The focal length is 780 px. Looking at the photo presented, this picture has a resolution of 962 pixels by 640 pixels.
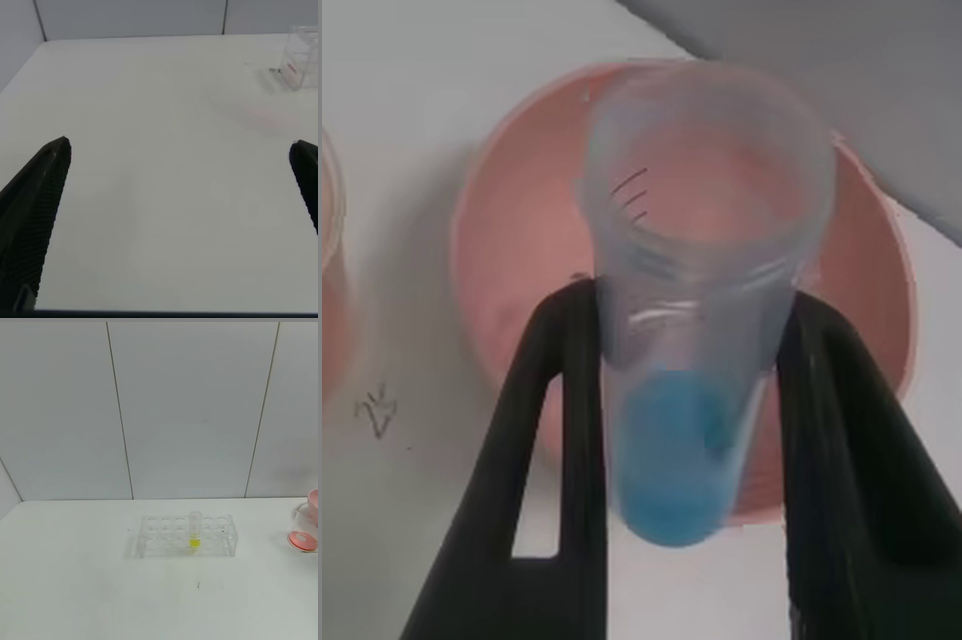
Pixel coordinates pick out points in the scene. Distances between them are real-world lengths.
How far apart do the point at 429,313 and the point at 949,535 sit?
230 millimetres

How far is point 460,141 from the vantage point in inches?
12.20

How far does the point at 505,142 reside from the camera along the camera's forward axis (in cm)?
23.5

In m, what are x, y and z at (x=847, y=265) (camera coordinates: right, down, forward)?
(0.072, -0.019, 0.278)

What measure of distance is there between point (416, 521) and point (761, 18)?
0.236 metres

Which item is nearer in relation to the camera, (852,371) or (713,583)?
(852,371)

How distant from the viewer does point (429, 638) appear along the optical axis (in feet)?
0.238

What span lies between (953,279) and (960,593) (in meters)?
0.309

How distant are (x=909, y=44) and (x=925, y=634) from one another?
273mm

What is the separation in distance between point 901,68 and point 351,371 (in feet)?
0.772

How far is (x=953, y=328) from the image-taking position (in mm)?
353

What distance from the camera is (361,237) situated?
286mm

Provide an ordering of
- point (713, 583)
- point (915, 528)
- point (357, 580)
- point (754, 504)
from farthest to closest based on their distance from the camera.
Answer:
1. point (713, 583)
2. point (357, 580)
3. point (754, 504)
4. point (915, 528)

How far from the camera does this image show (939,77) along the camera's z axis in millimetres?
304

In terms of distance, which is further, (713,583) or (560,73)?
(560,73)

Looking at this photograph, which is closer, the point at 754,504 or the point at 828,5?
the point at 754,504

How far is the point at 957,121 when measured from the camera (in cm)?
31.5

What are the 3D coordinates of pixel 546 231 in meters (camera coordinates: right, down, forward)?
(-0.034, -0.031, 0.279)

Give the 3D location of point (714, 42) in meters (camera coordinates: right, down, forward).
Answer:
(0.032, -0.121, 0.346)

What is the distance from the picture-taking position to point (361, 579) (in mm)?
250

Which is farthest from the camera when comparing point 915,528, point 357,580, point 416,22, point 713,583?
point 416,22

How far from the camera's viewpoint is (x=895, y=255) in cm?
26.4
